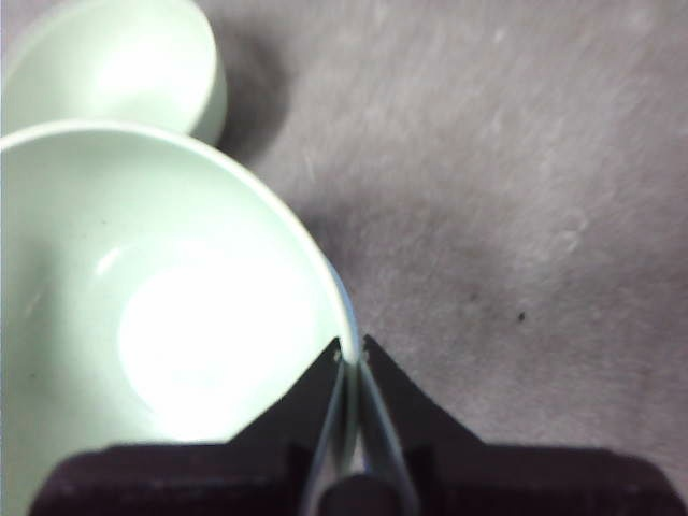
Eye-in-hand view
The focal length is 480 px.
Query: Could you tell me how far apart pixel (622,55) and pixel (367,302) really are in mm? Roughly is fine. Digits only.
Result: 193
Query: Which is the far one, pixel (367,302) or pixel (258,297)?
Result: pixel (367,302)
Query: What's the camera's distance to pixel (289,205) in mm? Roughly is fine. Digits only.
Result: 276
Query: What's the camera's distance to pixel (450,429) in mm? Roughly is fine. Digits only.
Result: 85
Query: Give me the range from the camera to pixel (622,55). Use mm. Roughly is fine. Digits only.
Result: 263
